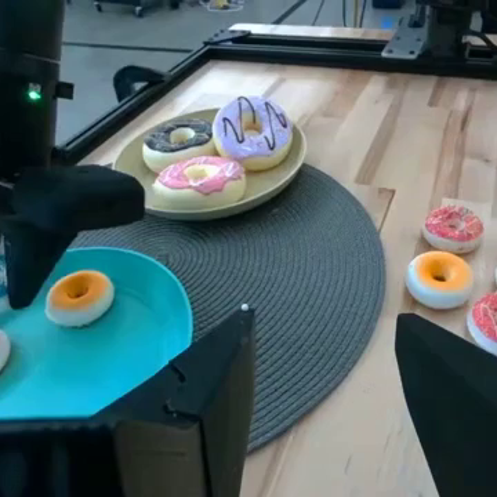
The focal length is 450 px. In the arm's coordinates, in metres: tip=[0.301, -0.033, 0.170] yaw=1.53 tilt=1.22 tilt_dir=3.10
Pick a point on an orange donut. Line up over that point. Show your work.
Orange donut: pixel (78, 293)
Going straight down, the gripper lands: below the image
Offset right in the image ~ -0.172 m
Offset up in the image ~ 0.166 m
Image right, in the arm's axes = (cos(yaw), sin(yaw)) = (cos(1.53), sin(1.53)) = (0.041, 0.999)
Image up, in the arm's axes = (-sin(yaw), cos(yaw)) = (-0.999, 0.041)
Move = offset right * image right + offset up * image up = -0.172 * (0.041, 0.999) + 0.166 * (-0.999, 0.041) = (-0.173, -0.165) m
Goal = tip + move = (0.301, -0.033) + (-0.173, -0.165) = (0.128, -0.198) m
Distance to move = sqrt((-0.173)**2 + (-0.165)**2) = 0.239 m
Lined up before the move (within 0.02 m)? 0.239 >= 0.02, so no
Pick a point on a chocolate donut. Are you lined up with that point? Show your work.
Chocolate donut: pixel (180, 135)
Going straight down, the gripper lands: below the image
Offset right in the image ~ -0.129 m
Offset up in the image ~ 0.373 m
Image right, in the arm's axes = (cos(yaw), sin(yaw)) = (cos(1.53), sin(1.53)) = (0.041, 0.999)
Image up, in the arm's axes = (-sin(yaw), cos(yaw)) = (-0.999, 0.041)
Move = offset right * image right + offset up * image up = -0.129 * (0.041, 0.999) + 0.373 * (-0.999, 0.041) = (-0.378, -0.114) m
Goal = tip + move = (0.301, -0.033) + (-0.378, -0.114) = (-0.077, -0.147) m
Distance to move = sqrt((-0.378)**2 + (-0.114)**2) = 0.395 m
Lined up (within 0.02 m)? 0.395 >= 0.02, so no
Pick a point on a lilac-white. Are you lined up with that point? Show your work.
Lilac-white: pixel (253, 124)
Going straight down, the gripper lands: below the image
Offset right in the image ~ -0.050 m
Offset up in the image ~ 0.368 m
Image right, in the arm's axes = (cos(yaw), sin(yaw)) = (cos(1.53), sin(1.53)) = (0.041, 0.999)
Image up, in the arm's axes = (-sin(yaw), cos(yaw)) = (-0.999, 0.041)
Move = offset right * image right + offset up * image up = -0.050 * (0.041, 0.999) + 0.368 * (-0.999, 0.041) = (-0.370, -0.035) m
Goal = tip + move = (0.301, -0.033) + (-0.370, -0.035) = (-0.069, -0.068) m
Distance to move = sqrt((-0.370)**2 + (-0.035)**2) = 0.372 m
Lined up (within 0.02 m)? 0.372 >= 0.02, so no
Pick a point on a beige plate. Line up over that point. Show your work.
Beige plate: pixel (286, 180)
Going straight down, the gripper lands: below the image
Offset right in the image ~ -0.016 m
Offset up in the image ~ 0.286 m
Image right, in the arm's axes = (cos(yaw), sin(yaw)) = (cos(1.53), sin(1.53)) = (0.041, 0.999)
Image up, in the arm's axes = (-sin(yaw), cos(yaw)) = (-0.999, 0.041)
Move = offset right * image right + offset up * image up = -0.016 * (0.041, 0.999) + 0.286 * (-0.999, 0.041) = (-0.286, -0.004) m
Goal = tip + move = (0.301, -0.033) + (-0.286, -0.004) = (0.015, -0.037) m
Distance to move = sqrt((-0.286)**2 + (-0.004)**2) = 0.286 m
Lined up before the move (within 0.02 m)? 0.286 >= 0.02, so no
